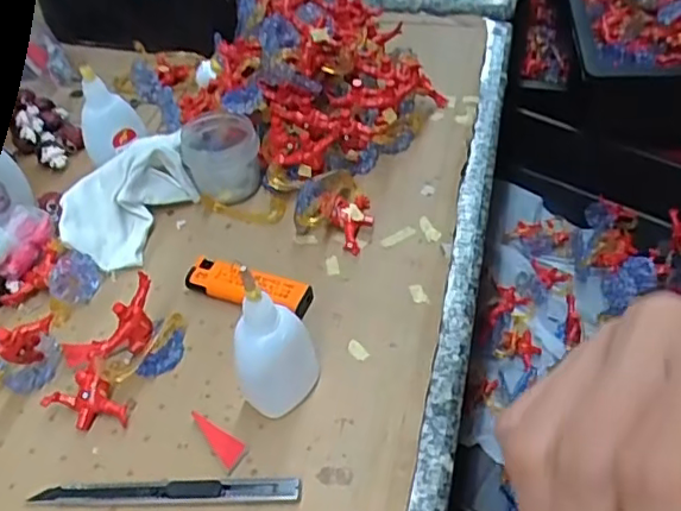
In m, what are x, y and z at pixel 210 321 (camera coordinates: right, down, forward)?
(-0.081, 0.041, 0.423)

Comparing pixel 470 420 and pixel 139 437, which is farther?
pixel 470 420

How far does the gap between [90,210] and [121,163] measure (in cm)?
4.1

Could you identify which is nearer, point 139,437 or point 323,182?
point 139,437

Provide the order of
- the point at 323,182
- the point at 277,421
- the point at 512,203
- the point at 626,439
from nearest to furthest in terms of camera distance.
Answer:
the point at 626,439 < the point at 277,421 < the point at 323,182 < the point at 512,203

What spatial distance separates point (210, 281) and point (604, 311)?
0.434 metres

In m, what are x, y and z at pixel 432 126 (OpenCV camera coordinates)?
(0.073, -0.103, 0.540)

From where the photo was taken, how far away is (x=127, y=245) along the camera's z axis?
1.541 feet

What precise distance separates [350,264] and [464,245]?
0.080 meters

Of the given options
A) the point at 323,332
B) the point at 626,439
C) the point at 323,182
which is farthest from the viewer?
the point at 323,182

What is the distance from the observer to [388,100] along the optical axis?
50.2cm

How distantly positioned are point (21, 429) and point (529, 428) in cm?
31.0

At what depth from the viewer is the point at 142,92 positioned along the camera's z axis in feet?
1.994

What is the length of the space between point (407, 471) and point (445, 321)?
10.4cm

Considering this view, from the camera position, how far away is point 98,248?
18.42 inches

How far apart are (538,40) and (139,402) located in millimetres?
783

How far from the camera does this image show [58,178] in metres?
0.541

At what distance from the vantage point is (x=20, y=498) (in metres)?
0.353

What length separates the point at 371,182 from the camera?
0.490 metres

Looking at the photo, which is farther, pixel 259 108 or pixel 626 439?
pixel 259 108

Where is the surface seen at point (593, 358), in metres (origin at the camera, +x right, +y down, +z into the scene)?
(0.069, 0.028, 0.185)

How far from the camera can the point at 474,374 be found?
658mm

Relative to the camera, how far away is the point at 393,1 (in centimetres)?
72.8
